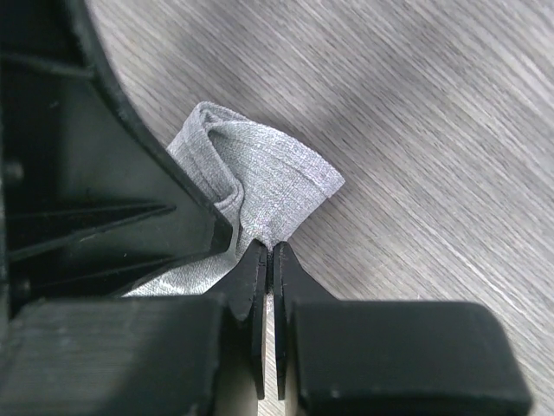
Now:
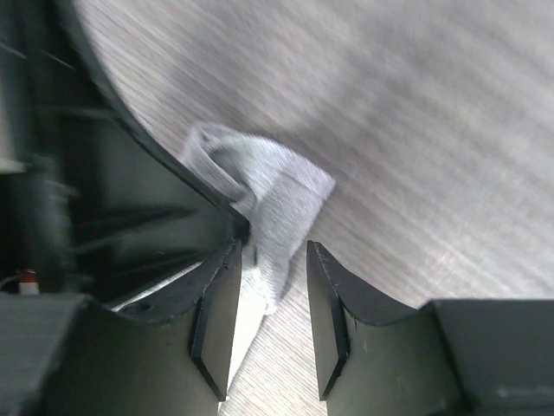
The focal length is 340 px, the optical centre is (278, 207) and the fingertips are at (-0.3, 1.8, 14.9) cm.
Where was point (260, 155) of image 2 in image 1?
[266, 146]
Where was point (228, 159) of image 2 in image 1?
[229, 148]
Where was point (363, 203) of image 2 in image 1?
[383, 208]
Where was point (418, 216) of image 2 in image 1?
[437, 226]
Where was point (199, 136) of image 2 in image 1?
[203, 118]
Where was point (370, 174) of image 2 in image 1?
[394, 179]
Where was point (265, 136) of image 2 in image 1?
[275, 126]
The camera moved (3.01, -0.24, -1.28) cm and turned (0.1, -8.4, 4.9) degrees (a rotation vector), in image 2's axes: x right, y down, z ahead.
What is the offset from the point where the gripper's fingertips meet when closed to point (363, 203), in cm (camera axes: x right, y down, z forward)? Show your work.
Same point in image 1: (383, 208)
Lens distortion: small
Corrected for the turn = (383, 208) rotated by (-0.1, 8.4, -4.9) degrees = (440, 197)
Disparity in x = 440 - 363 = 77 px
Pixels from centre = 440 - 278 = 162 px
Depth = (focal length × move right - pixels from centre × move ahead) / disparity = (340 × 3.01 - 162 × (-1.28)) / 77 = (1023.4 - (-207.36)) / 77 = 1230.76 / 77 = 16.0 cm
Right of the camera = (x - centre x) × depth / focal length = (363 - 278) × 16.0 / 340 = 4.0 cm
Down from the camera = (y - centre y) × depth / focal length = (203 - 207) × 16.0 / 340 = -0.2 cm
From the fingertips = (right, down, depth) - fingertips = (4.0, -0.2, 16.0) - (-0.3, 1.8, 14.9) = (4.3, -2.0, 1.1) cm
If I closed now, would that point be between the fingertips? no
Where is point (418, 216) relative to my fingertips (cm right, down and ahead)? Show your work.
Same point in image 1: (437, 226)
Lens distortion: small
Corrected for the turn = (437, 226) rotated by (-0.1, 8.4, -4.9) degrees = (504, 211)
Disparity in x = 504 - 418 = 86 px
Pixels from centre = 504 - 278 = 226 px
Depth = (focal length × move right - pixels from centre × move ahead) / disparity = (340 × 3.01 - 226 × (-1.28)) / 86 = (1023.4 - (-289.28)) / 86 = 1312.68 / 86 = 15.3 cm
Right of the camera = (x - centre x) × depth / focal length = (418 - 278) × 15.3 / 340 = 6.3 cm
Down from the camera = (y - centre y) × depth / focal length = (216 - 207) × 15.3 / 340 = 0.4 cm
From the fingertips = (right, down, depth) - fingertips = (6.3, 0.4, 15.3) - (-0.3, 1.8, 14.9) = (6.6, -1.4, 0.4) cm
If I closed now, would that point be between the fingertips? no
